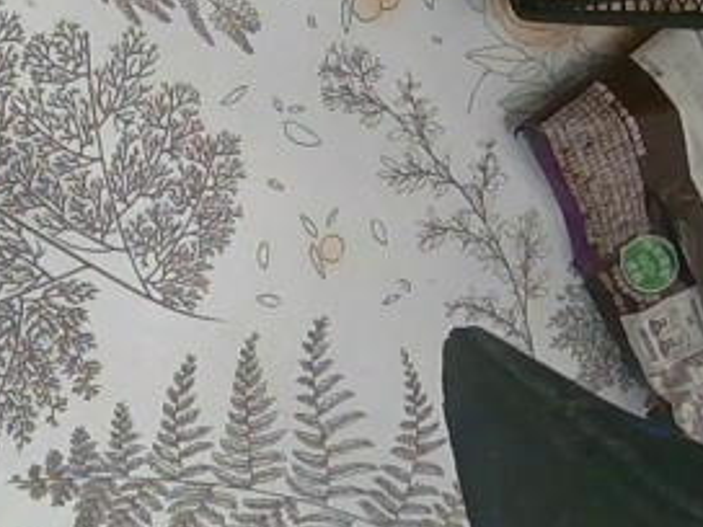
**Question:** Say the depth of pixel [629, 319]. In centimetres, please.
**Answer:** Roughly 31 cm from the viewpoint.

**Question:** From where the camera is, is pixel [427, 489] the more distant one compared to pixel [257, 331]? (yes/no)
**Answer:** yes

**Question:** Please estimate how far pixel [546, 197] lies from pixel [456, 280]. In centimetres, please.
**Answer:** Close to 4 cm.

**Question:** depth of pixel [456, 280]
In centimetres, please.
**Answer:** 29 cm from the camera.

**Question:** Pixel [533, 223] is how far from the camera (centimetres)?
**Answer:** It's 30 cm away.

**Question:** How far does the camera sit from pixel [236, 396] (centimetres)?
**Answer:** 27 cm.

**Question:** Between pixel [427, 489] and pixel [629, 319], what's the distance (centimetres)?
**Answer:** Looks like 8 cm.

